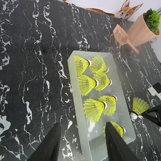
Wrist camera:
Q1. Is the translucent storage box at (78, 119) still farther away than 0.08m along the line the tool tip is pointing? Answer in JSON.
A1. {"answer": true}

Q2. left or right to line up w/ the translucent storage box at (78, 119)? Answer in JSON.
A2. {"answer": "left"}

